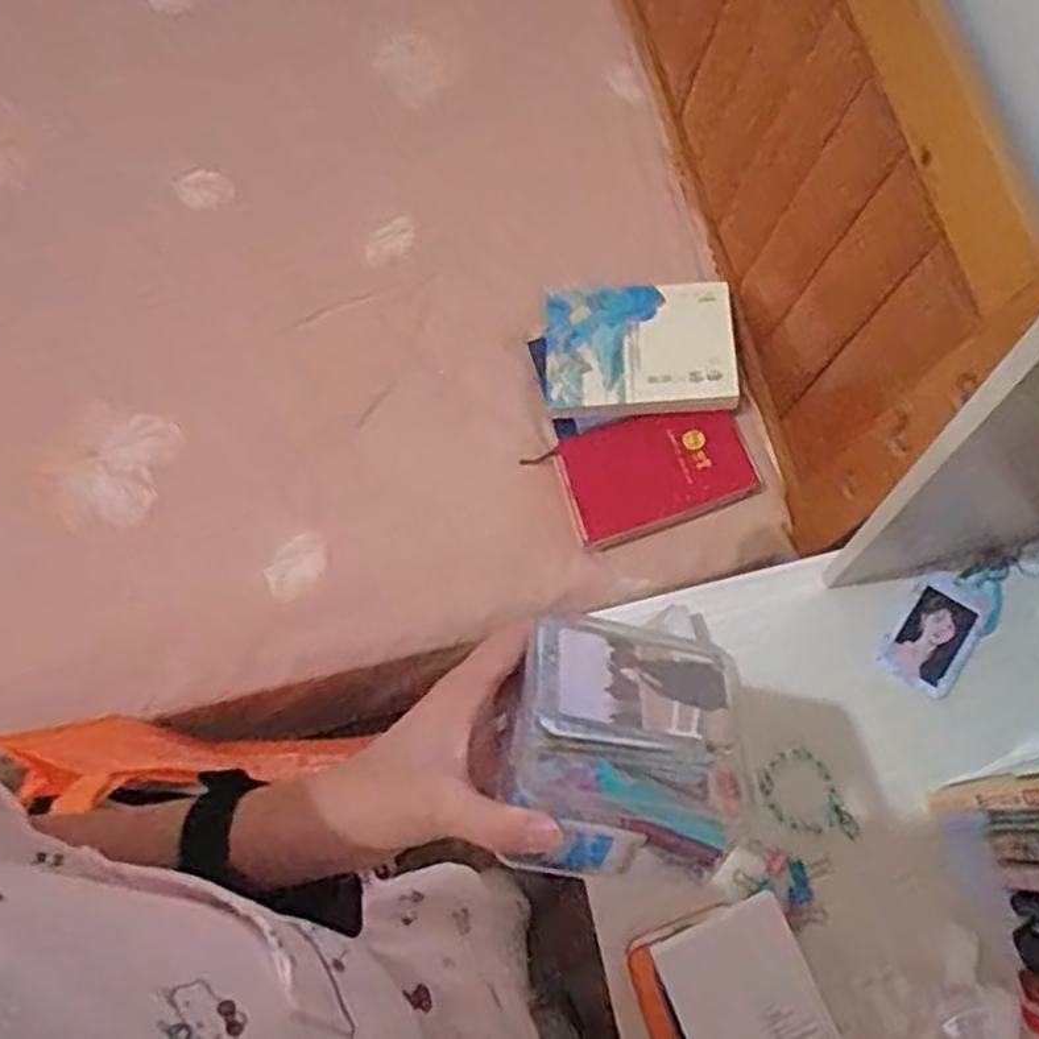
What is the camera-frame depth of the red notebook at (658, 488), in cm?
107.1
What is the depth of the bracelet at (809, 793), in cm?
73.2
